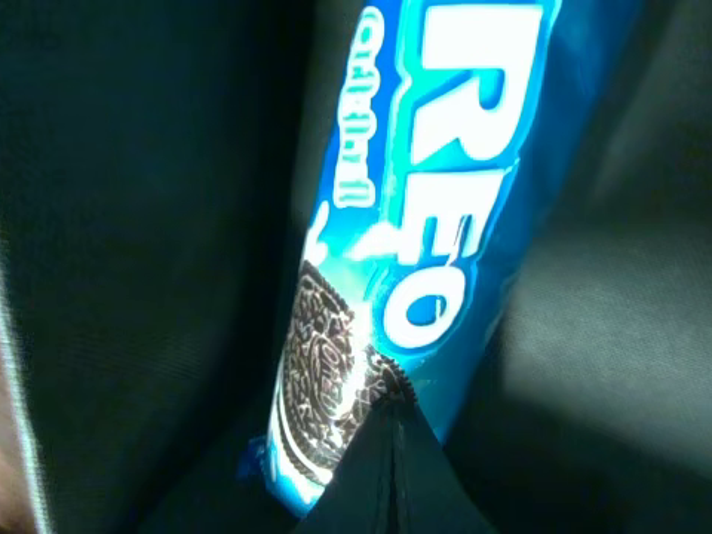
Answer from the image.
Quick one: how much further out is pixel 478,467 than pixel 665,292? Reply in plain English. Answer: 3.9 cm farther.
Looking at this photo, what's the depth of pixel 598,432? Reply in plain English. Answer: I'd say 12.3 cm.
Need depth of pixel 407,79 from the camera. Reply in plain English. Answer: Approximately 7.1 cm.
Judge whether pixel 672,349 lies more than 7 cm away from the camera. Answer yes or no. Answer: Yes
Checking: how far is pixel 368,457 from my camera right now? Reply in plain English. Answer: It's about 7.0 cm away.
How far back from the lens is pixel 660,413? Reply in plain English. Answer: Maybe 11.4 cm.
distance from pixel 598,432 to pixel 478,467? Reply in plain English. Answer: About 3.7 cm, straight-line.
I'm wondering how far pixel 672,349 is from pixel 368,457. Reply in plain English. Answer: 8.2 cm or so.
